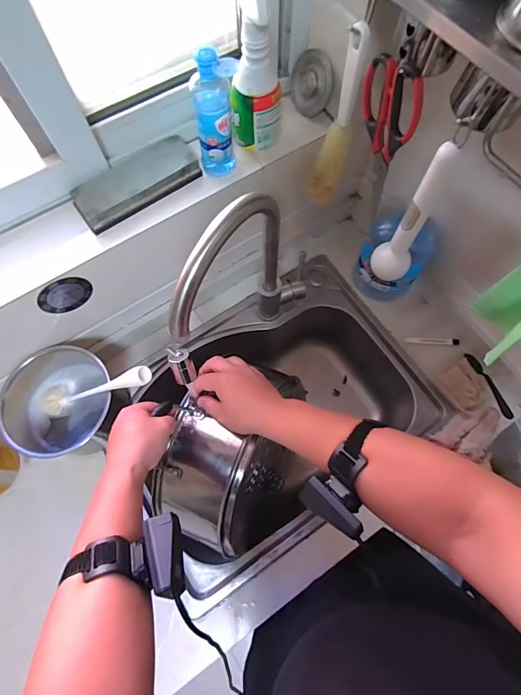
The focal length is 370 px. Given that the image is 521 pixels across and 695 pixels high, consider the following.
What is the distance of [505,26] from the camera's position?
1.094 feet

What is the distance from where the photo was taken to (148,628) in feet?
1.068

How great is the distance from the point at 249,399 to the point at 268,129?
1.283 ft

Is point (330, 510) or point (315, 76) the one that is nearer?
point (330, 510)

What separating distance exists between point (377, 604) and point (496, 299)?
0.377 m

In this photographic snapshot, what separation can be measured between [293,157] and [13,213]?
1.454ft

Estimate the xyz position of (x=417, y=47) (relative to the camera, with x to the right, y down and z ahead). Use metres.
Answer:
(0.174, -0.333, 0.416)

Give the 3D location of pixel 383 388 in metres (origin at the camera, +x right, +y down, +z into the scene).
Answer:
(0.276, 0.092, 0.844)

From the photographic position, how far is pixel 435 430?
2.292 feet

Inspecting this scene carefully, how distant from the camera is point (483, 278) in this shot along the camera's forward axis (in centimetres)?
65.8

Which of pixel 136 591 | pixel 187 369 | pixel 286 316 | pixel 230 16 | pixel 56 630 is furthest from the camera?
pixel 286 316

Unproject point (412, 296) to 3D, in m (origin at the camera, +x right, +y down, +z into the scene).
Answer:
(0.333, -0.112, 0.822)

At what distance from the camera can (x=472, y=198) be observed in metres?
0.588

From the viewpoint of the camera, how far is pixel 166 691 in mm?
570

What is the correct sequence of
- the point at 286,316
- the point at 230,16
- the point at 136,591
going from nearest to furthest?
the point at 136,591 → the point at 230,16 → the point at 286,316

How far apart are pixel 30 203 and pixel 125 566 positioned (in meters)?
0.475

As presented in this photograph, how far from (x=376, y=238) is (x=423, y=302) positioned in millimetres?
231

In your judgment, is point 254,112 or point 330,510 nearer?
point 330,510

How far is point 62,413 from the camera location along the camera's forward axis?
2.144 ft

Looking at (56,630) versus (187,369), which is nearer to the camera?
(56,630)

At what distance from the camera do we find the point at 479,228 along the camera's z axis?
611 mm

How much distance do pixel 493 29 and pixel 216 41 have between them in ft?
1.225

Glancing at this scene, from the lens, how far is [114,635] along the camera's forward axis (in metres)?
0.298
